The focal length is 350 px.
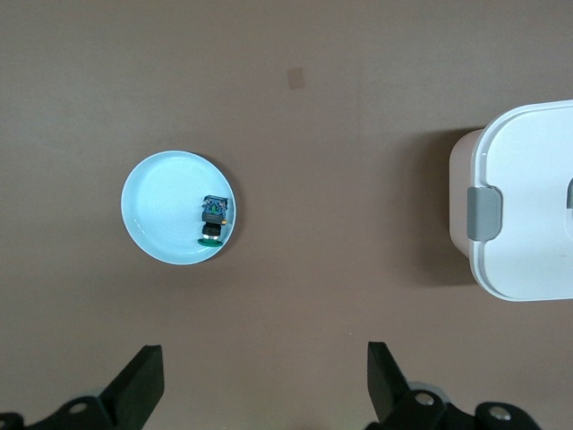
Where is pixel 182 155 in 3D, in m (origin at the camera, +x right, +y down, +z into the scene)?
(-0.168, -0.099, 0.543)

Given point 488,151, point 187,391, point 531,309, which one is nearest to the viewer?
point 488,151

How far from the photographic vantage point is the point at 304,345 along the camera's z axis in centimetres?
61.5

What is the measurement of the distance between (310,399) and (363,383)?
103 millimetres

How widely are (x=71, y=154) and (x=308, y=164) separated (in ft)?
1.269

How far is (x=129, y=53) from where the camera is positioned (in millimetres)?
527

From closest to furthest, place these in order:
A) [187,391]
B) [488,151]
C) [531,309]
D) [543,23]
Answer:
[488,151], [543,23], [531,309], [187,391]

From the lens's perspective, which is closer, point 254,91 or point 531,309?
point 254,91

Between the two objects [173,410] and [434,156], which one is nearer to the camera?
[434,156]

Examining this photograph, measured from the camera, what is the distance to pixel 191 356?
24.69 inches

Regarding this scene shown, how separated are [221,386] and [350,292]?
29.8 centimetres

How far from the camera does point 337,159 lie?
1.802ft

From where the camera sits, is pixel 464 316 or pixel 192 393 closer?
pixel 464 316

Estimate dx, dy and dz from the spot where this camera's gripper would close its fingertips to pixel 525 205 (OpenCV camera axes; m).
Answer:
(0.285, -0.078, 0.235)

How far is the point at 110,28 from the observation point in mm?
521

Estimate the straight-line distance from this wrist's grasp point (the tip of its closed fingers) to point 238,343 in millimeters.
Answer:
489

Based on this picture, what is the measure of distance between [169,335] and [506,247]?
54.7 cm

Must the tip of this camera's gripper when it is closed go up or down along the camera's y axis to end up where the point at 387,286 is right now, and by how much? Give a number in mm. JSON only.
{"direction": "down", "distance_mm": 52}

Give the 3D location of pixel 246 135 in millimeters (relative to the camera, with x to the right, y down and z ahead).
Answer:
(-67, -131, 547)

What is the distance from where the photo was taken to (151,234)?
58.3cm

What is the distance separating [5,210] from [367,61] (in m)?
0.641

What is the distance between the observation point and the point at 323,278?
589 mm

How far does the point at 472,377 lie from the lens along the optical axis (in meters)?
0.617

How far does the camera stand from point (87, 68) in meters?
0.534

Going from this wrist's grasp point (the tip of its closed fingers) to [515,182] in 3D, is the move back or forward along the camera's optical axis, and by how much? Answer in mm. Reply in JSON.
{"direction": "forward", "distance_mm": 230}

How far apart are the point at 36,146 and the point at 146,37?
254 mm

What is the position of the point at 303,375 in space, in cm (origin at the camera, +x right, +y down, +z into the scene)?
(2.7, 28.5, 62.8)
